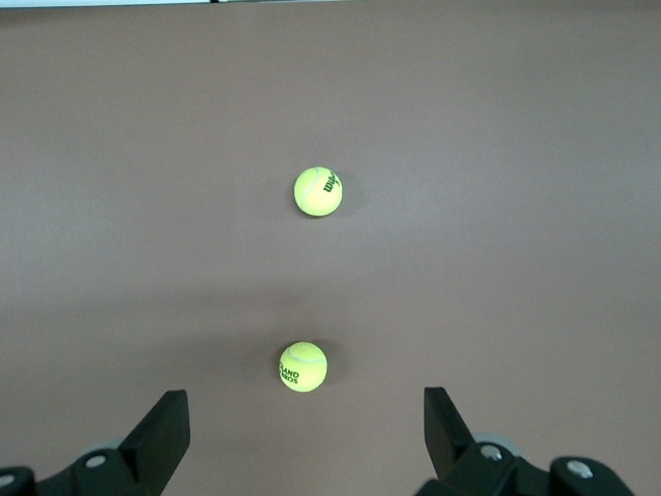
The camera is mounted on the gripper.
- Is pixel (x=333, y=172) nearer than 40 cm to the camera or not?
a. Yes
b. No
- b
